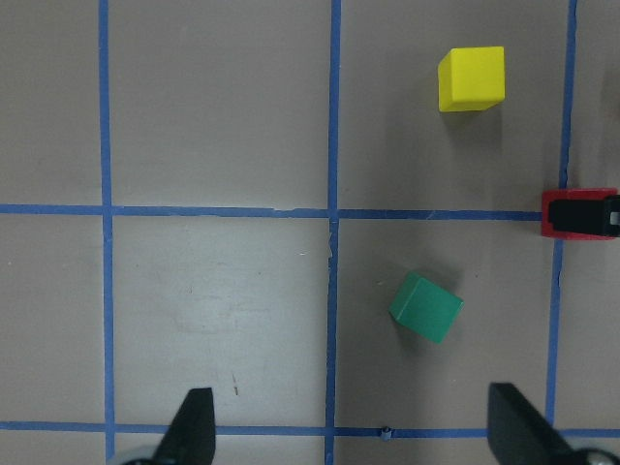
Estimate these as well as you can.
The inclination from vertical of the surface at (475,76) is 89 deg.
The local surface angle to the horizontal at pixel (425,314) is 1 deg.
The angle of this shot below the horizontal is 86 deg.
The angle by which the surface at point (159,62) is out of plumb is 90 deg.
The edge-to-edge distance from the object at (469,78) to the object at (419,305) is 16.3 cm.
